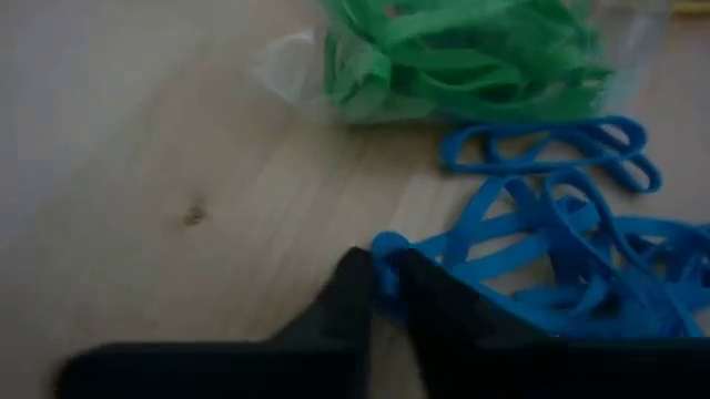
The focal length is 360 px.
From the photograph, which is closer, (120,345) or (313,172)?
(120,345)

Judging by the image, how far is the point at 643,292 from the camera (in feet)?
0.340

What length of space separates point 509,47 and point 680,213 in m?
0.092

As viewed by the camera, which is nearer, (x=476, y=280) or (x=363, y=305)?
(x=363, y=305)

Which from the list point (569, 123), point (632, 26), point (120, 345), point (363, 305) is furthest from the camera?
point (632, 26)

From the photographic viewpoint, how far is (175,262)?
0.092 m

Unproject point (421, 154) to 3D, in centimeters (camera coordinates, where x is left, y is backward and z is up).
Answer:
(-2.0, -11.3, 1.5)

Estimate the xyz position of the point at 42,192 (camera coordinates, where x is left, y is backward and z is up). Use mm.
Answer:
(79, -89, 3)

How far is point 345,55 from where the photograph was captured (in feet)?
0.317

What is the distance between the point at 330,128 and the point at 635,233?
0.102 metres

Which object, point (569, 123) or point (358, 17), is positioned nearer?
point (358, 17)

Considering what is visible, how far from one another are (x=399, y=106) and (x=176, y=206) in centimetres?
6.7

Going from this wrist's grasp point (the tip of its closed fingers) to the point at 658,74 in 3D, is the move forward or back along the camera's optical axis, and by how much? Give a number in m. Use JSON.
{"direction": "forward", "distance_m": 0.042}

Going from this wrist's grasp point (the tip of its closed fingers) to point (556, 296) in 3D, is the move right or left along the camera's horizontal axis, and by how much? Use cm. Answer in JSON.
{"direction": "right", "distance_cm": 4.6}

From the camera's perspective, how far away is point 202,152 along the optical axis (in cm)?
10.1

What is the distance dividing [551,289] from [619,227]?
0.033 meters

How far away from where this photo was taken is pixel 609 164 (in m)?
0.125

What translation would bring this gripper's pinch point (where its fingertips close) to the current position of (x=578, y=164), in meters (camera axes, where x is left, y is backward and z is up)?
(-0.064, -0.011, 0.032)

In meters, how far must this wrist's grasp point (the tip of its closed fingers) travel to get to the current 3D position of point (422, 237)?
0.014

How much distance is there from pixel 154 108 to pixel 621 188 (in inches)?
6.12

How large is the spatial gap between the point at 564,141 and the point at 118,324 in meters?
0.145

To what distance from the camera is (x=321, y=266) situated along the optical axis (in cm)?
9.7

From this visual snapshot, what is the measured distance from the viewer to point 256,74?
0.112 m

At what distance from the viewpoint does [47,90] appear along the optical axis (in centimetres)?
9.7

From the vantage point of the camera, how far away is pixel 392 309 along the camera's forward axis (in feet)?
0.308

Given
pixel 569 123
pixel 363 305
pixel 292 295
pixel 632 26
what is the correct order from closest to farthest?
pixel 363 305 → pixel 292 295 → pixel 569 123 → pixel 632 26

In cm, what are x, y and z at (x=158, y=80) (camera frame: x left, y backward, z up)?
(5.8, -10.4, 3.6)
